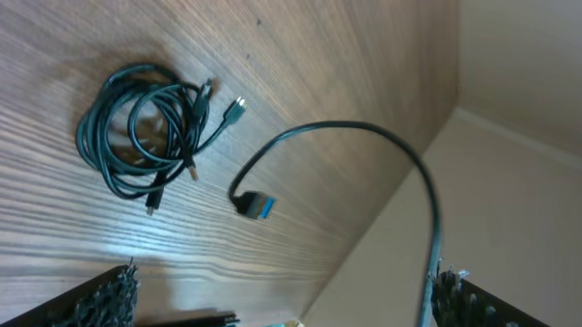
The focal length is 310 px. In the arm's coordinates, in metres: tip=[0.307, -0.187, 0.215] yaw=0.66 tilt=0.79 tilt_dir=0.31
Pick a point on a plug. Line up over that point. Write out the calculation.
Plug: pixel (245, 202)
Where the gripper would land: (66, 70)
Error right in the image: about 0.134 m
Error up in the image: about -0.222 m
Image right, in the arm's axes = (cos(yaw), sin(yaw)) = (cos(0.66), sin(0.66)) = (0.790, 0.613)
Image up, in the arm's axes = (-sin(yaw), cos(yaw)) = (-0.613, 0.790)
Move = error right * image right + error up * image up = 0.134 * (0.790, 0.613) + (-0.222) * (-0.613, 0.790) = (0.242, -0.093) m
Goal = tip + move = (0.307, -0.187) + (0.242, -0.093) = (0.549, -0.280) m
Distance to move = sqrt(0.242^2 + (-0.093)^2) = 0.259 m
Already lined up (within 0.02 m)? 0.259 >= 0.02, so no
